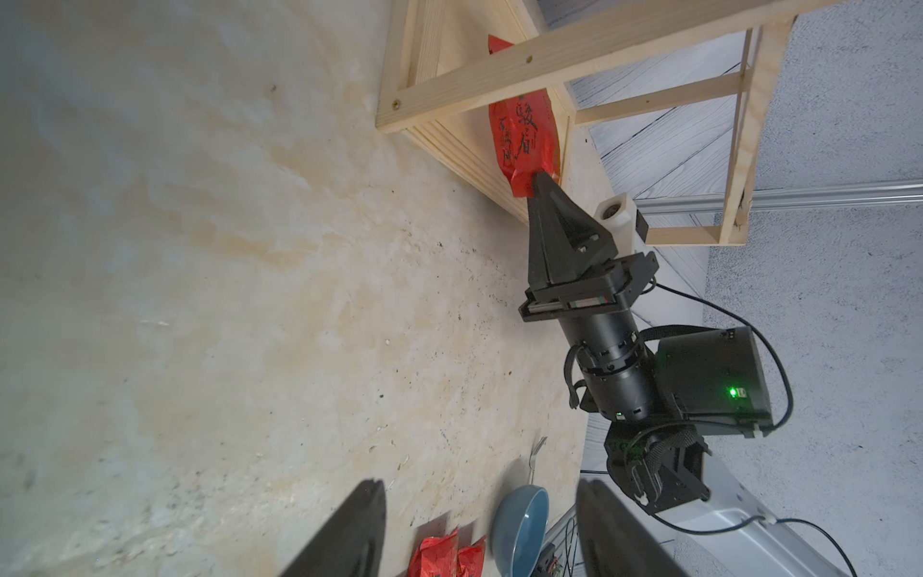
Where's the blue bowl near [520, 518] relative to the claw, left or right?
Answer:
The blue bowl is positioned to the gripper's right.
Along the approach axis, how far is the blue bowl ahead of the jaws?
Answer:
In the pointing direction, the distance still to close between the jaws and the blue bowl is 7.5 inches.
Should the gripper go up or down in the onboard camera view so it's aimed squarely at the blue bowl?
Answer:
As shown by the wrist cam, the gripper reaches the blue bowl in aim by moving down.
